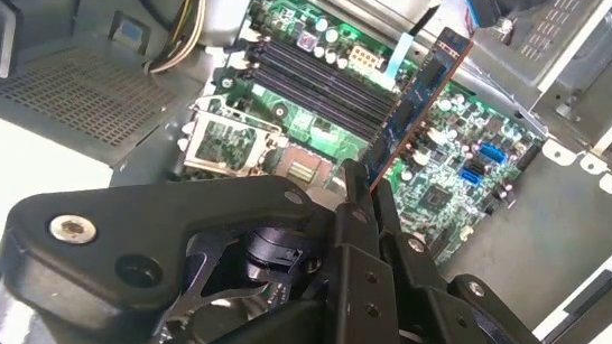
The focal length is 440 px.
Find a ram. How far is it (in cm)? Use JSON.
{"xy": [417, 96], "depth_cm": 14.7}
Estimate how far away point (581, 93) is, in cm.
34.2
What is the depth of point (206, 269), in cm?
9.4
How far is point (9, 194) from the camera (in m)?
0.21
